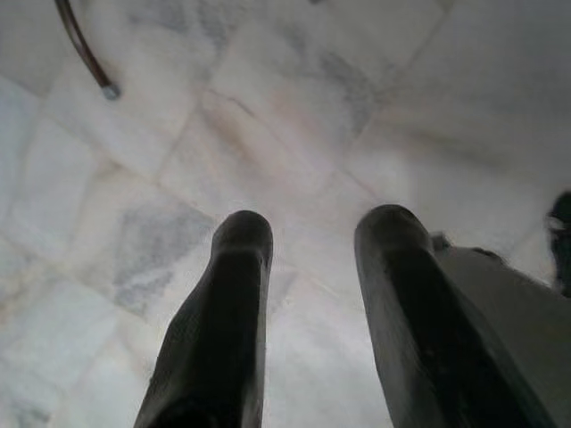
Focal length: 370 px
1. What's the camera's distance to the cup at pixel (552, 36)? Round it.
Not in the image.
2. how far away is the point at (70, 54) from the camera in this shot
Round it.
60 cm.
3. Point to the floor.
(294, 107)
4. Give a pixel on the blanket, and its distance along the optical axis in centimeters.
No blanket visible.
